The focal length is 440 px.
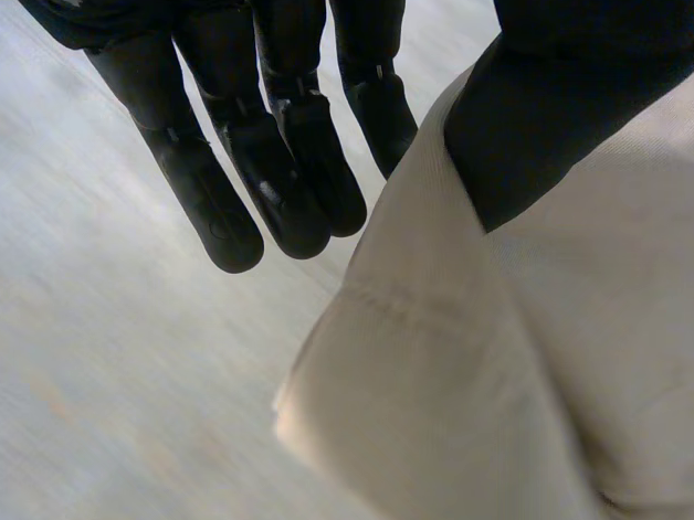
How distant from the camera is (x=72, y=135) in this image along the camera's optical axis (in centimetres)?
63.1

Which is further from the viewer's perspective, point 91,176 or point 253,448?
point 91,176

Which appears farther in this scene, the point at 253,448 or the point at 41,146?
the point at 41,146

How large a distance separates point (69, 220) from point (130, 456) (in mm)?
326

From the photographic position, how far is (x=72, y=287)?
57.1 cm

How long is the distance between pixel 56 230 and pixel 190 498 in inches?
15.60

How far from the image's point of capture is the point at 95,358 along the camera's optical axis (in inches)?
21.64

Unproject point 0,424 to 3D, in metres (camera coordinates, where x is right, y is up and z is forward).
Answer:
(-0.425, -0.202, 0.529)

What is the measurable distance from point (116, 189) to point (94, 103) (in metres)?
0.150

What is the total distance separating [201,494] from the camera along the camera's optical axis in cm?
49.8

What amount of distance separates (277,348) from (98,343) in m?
0.233

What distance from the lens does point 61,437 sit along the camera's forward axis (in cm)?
52.4

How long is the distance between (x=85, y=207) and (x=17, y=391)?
25.2cm

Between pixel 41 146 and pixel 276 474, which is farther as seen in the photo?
pixel 41 146

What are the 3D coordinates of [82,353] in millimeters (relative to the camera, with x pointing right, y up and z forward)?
(-339, -120, 551)

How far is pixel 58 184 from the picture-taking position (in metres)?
0.610

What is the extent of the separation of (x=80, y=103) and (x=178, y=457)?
0.526 metres

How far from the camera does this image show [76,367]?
1.798 feet

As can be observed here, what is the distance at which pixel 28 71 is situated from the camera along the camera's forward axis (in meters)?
0.660

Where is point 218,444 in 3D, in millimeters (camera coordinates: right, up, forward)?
(-155, -222, 518)

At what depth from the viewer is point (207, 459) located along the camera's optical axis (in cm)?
51.3
